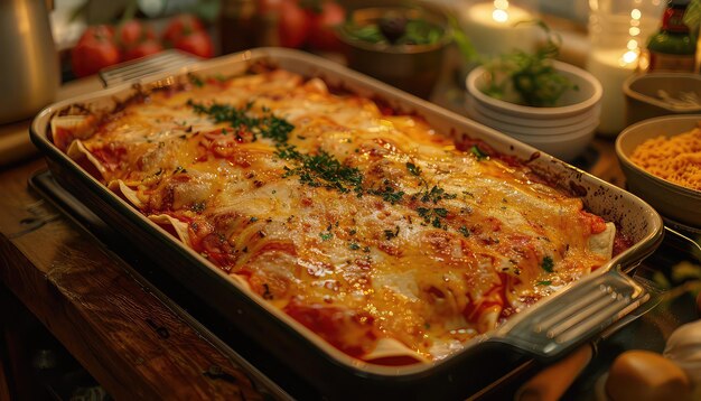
how long is the thing, the white ceramic bowl at x=543, y=113
A) 6 in
B) 4 in
B)
How far is the white ceramic bowl at x=543, y=113 from where the picture was taken?
A) 56 in
B) 92 in
C) 34 in
C)
